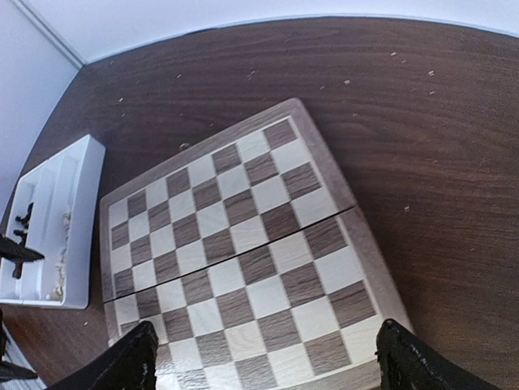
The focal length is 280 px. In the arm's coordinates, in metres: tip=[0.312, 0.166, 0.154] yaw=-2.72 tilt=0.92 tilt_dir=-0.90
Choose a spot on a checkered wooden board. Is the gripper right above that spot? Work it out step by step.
Checkered wooden board: pixel (238, 245)
Where the gripper would land: (316, 329)
Offset right in the image ~ -0.064 m
Offset up in the image ~ 0.075 m
Image right, in the arm's axes = (cos(yaw), sin(yaw)) = (cos(-2.72), sin(-2.72)) = (-0.912, -0.409)
Image up, in the arm's axes = (-sin(yaw), cos(yaw)) = (0.409, -0.912)
Move = offset right * image right + offset up * image up = -0.064 * (-0.912, -0.409) + 0.075 * (0.409, -0.912) = (0.089, -0.042) m
Goal = tip + move = (0.312, 0.166) + (0.089, -0.042) = (0.401, 0.124) m
Distance to move = sqrt(0.089**2 + (-0.042)**2) = 0.098 m
Lined up (within 0.02 m)? 0.098 >= 0.02, so no
